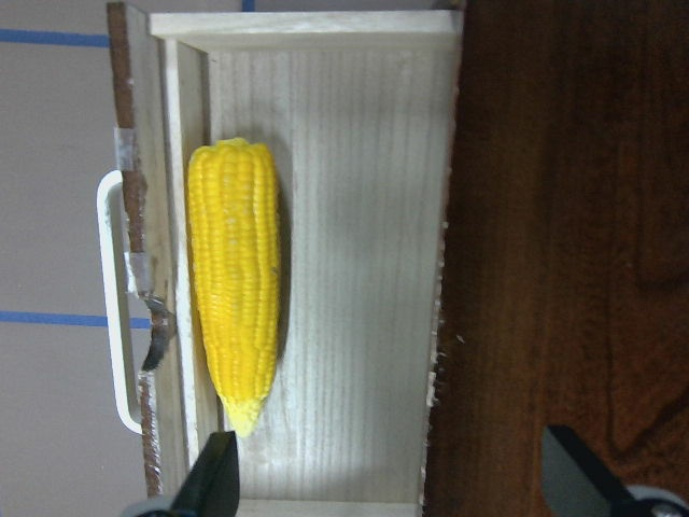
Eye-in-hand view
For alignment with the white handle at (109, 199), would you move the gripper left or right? From what I can see, left.
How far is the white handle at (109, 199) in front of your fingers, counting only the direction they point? 13.1 centimetres.
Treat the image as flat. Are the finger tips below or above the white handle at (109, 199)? The finger tips appear below the white handle at (109, 199) in the image.
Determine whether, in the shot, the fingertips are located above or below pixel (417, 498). In the shot, the fingertips are above pixel (417, 498).
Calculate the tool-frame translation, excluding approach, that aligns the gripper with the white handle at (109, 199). It's 14.8 centimetres to the left and 7.7 centimetres up.
